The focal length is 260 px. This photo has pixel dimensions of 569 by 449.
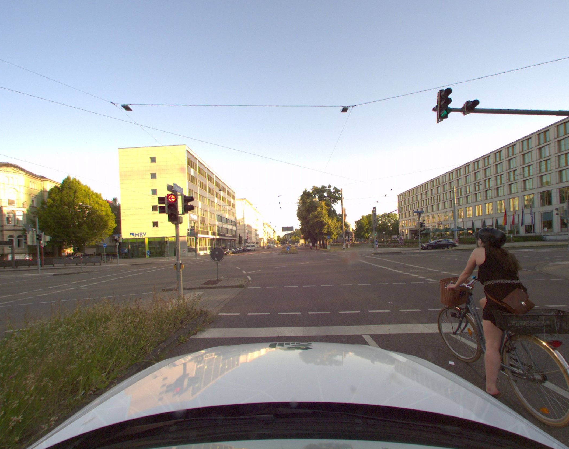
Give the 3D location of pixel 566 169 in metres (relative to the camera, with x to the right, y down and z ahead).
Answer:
(53.73, -10.27, 50.09)

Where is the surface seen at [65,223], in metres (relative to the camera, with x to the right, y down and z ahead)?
(-36.63, -0.08, 44.28)

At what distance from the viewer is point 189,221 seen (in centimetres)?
5516

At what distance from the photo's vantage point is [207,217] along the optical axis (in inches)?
2639

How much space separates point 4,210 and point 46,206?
20.1ft

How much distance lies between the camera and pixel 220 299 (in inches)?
294

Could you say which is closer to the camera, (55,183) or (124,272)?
(124,272)

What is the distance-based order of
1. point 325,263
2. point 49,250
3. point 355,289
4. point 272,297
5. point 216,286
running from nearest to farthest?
point 272,297 < point 355,289 < point 216,286 < point 325,263 < point 49,250

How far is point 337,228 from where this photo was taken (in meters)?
62.1

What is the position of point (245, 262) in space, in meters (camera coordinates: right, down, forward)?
(-3.46, 3.45, 23.31)

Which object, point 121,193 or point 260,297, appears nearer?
point 260,297

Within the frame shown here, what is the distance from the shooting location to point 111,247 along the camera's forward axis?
233ft

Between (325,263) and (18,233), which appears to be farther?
(18,233)

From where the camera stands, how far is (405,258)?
20.4 metres

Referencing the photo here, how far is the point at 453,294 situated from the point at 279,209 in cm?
2634

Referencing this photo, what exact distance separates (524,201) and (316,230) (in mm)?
47217

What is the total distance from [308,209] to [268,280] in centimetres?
6002

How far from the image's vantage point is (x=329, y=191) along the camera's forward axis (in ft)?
224

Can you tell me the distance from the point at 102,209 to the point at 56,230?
808 centimetres

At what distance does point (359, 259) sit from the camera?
70.4ft

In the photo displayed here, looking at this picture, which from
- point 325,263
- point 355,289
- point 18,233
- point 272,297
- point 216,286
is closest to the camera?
point 272,297

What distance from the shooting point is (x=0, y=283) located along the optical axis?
1619 centimetres

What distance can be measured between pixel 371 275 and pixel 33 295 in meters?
15.0
